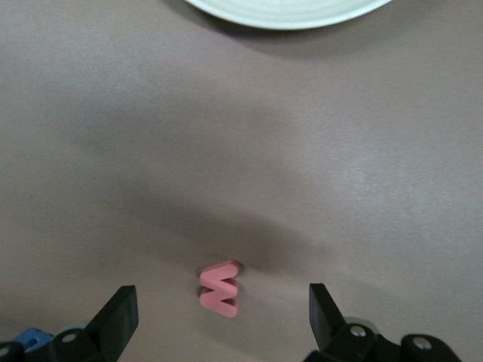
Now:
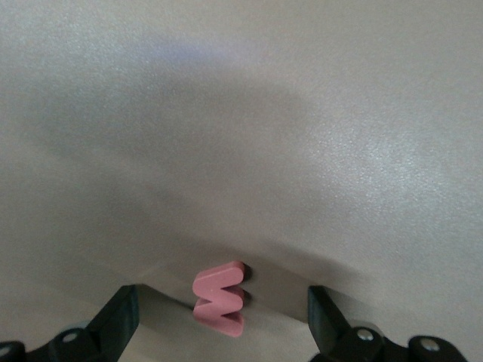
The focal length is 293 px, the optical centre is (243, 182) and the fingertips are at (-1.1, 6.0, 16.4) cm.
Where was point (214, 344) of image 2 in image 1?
[214, 322]
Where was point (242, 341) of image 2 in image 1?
[236, 320]
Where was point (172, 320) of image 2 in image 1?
[182, 304]
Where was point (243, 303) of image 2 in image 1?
[238, 291]
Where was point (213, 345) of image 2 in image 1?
[213, 323]
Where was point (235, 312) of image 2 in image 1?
[231, 298]
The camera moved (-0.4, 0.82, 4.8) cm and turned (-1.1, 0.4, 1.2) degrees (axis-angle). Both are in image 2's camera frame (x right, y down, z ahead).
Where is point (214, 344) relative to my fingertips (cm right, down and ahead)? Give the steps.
Match in image 1: (214, 322)
Lens distortion: small
Corrected for the turn = (214, 322) rotated by (1.1, -0.4, -1.2) degrees = (215, 316)
Disparity in y = 316 - 344 = -28 px
Pixels from centre = 316 - 182 = 134 px
Depth = (focal length * move down - pixels from centre * move ahead) / disparity = (293 * 0.82 - 134 * 4.8) / (-28) = (240.26 - 643.2) / (-28) = -402.94 / (-28) = 14.4 cm
Right of the camera = (x - centre x) * depth / focal length = (214 - 243) * 14.4 / 293 = -1.4 cm
Down from the camera = (y - centre y) * depth / focal length = (344 - 182) * 14.4 / 293 = 8.0 cm
From the fingertips = (right, down, depth) - fingertips = (-1.4, 8.0, 14.4) - (-1.1, 6.0, 16.4) = (-0.3, 2.0, -2.0) cm
Between the fingers? no
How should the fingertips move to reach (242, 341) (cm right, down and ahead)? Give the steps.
Match in image 1: (236, 320)
Lens distortion: small
Corrected for the turn = (236, 320) rotated by (1.1, -0.4, -1.2) degrees = (237, 313)
Disparity in y = 313 - 341 = -28 px
Pixels from centre = 313 - 182 = 131 px
Depth = (focal length * move down - pixels from centre * move ahead) / disparity = (293 * 0.82 - 131 * 4.8) / (-28) = (240.26 - 628.8) / (-28) = -388.54 / (-28) = 13.9 cm
Right of the camera = (x - centre x) * depth / focal length = (242 - 243) * 13.9 / 293 = 0.0 cm
Down from the camera = (y - centre y) * depth / focal length = (341 - 182) * 13.9 / 293 = 7.5 cm
From the fingertips = (right, down, depth) - fingertips = (0.0, 7.5, 13.9) - (-1.1, 6.0, 16.4) = (1.1, 1.5, -2.5) cm
Between the fingers? maybe
